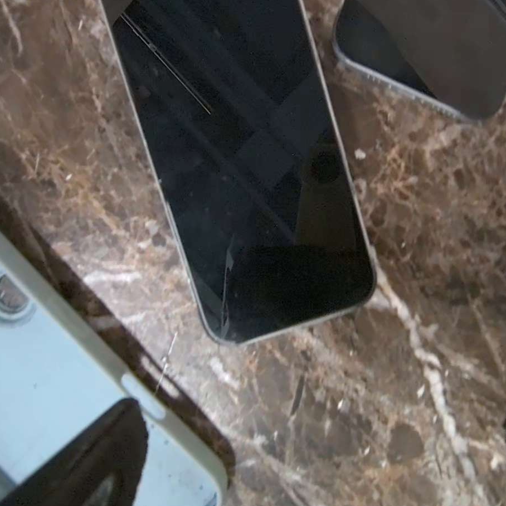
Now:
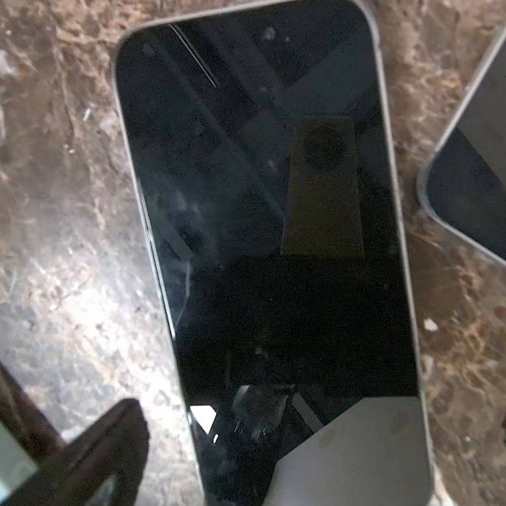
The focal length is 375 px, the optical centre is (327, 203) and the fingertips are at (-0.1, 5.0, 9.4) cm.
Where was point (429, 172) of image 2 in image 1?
[336, 29]
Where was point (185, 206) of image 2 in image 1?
[158, 73]
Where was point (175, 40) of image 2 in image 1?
out of view
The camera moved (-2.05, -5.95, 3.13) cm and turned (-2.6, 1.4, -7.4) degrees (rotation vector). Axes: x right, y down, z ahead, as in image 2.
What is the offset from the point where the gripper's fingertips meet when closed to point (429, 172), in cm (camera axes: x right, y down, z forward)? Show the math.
Same point in image 1: (336, 29)
Lens distortion: small
Corrected for the turn = (336, 29) rotated by (2.6, -1.4, 7.4) degrees = (351, 10)
Shift in y = 10 − 172 = -162 px
Pixels from centre = 10 − 203 = -193 px
Depth = (focal length × move down − pixels from centre × move ahead) / shift = (375 × (-5.95) − (-193) × 3.13) / (-162) = (-2231.25 − (-604.09)) / (-162) = -1627.16 / (-162) = 10.0 cm
Right of the camera = (x − centre x) × depth / focal length = (429 − 327) × 10.0 / 375 = 2.7 cm
Down from the camera = (y − centre y) × depth / focal length = (172 − 203) × 10.0 / 375 = -0.8 cm
Offset = (right, down, depth) − fingertips = (2.7, -0.8, 10.0) − (-0.1, 5.0, 9.4) = (2.8, -5.8, 0.6) cm
Would the fingertips close on that exact spot? no
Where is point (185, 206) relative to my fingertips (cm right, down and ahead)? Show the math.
Same point in image 1: (158, 73)
Lens distortion: small
Corrected for the turn = (158, 73) rotated by (2.6, -1.4, 7.4) degrees = (164, 30)
Shift in y = 30 − 206 = -176 px
Pixels from centre = 30 − 203 = -173 px
Depth = (focal length × move down − pixels from centre × move ahead) / shift = (375 × (-5.95) − (-173) × 3.13) / (-176) = (-2231.25 − (-541.49)) / (-176) = -1689.76 / (-176) = 9.6 cm
Right of the camera = (x − centre x) × depth / focal length = (185 − 327) × 9.6 / 375 = -3.6 cm
Down from the camera = (y − centre y) × depth / focal length = (206 − 203) × 9.6 / 375 = 0.1 cm
Offset = (right, down, depth) − fingertips = (-3.6, 0.1, 9.6) − (-0.1, 5.0, 9.4) = (-3.5, -4.9, 0.2) cm
Would the fingertips close on that exact spot? no
